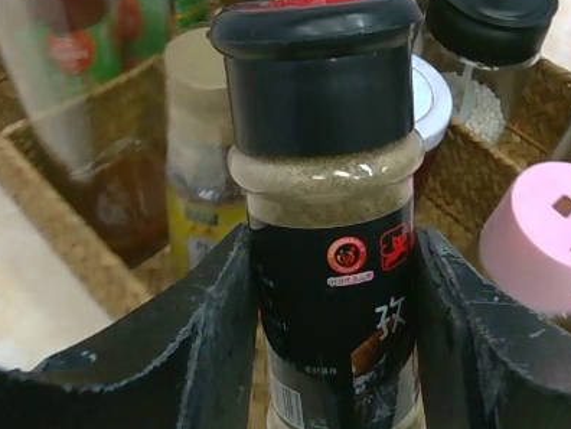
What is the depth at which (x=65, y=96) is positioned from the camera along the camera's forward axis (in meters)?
0.238

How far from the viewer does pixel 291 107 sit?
0.106m

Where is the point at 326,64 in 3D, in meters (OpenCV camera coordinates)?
(0.007, -0.025, 0.103)

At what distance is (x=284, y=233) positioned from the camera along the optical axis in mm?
116

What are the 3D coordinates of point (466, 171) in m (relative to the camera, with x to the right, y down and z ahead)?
(0.093, -0.022, 0.313)

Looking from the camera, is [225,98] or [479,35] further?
[479,35]

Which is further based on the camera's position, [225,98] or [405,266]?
[225,98]

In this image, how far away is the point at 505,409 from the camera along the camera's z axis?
0.209ft

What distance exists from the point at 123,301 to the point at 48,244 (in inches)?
3.40

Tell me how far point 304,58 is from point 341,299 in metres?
0.045

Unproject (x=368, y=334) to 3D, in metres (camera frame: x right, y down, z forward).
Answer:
(0.016, 0.023, 0.122)

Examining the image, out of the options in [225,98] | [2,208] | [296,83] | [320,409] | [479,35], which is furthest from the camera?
[2,208]

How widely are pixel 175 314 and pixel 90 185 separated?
223mm

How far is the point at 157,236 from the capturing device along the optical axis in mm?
316

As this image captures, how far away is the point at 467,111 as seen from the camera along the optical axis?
0.320m

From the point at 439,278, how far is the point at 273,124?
0.040 m

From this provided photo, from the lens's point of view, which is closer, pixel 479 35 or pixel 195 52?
pixel 195 52

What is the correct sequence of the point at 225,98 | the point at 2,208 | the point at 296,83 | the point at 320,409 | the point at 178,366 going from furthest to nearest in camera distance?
1. the point at 2,208
2. the point at 225,98
3. the point at 320,409
4. the point at 296,83
5. the point at 178,366

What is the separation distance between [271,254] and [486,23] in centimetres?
20.6

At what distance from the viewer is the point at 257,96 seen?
10.8 cm

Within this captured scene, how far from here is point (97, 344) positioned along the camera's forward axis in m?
0.085

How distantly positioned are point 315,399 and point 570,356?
0.064m

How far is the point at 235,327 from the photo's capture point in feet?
0.345
